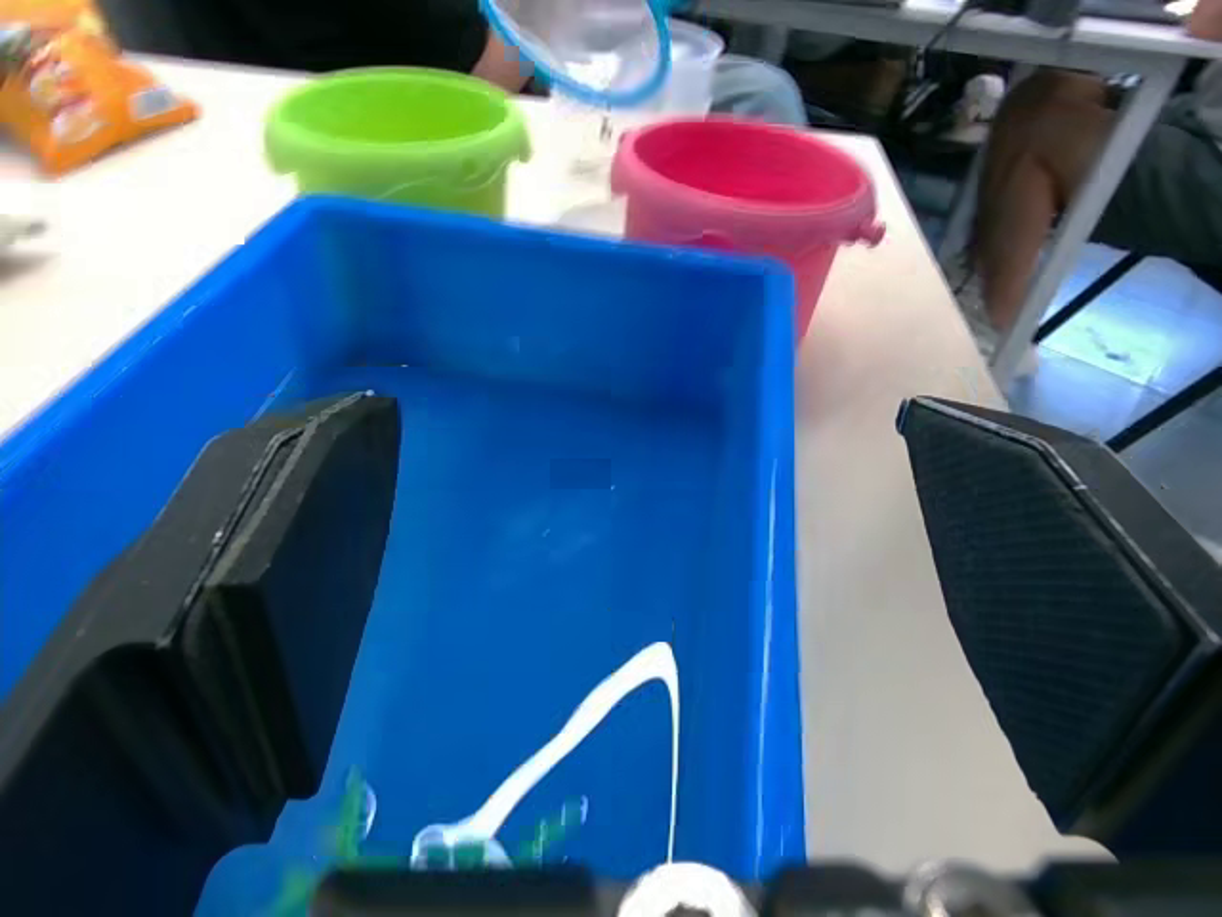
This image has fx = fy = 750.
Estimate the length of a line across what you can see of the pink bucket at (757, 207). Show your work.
True size ~ 11.1 cm
Edge pixels: (630, 132), (835, 254)
Apparent size = sqrt((835 - 630)**2 + (254 - 132)**2) = 239 px
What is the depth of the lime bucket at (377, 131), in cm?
34.1
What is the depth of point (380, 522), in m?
0.090
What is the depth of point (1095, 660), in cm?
6.3
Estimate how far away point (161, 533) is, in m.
0.061
